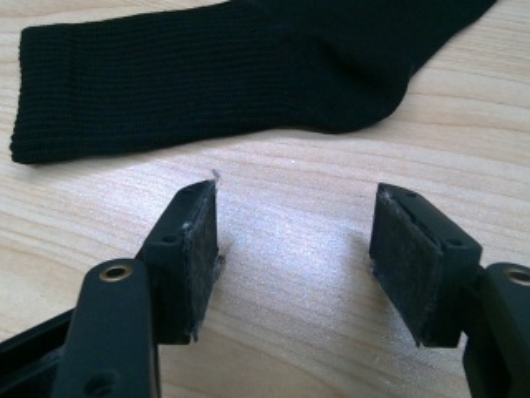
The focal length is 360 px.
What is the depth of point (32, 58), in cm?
13.6
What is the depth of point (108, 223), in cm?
11.3
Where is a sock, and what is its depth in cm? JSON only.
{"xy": [143, 82], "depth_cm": 13.5}
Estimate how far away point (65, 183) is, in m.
0.120
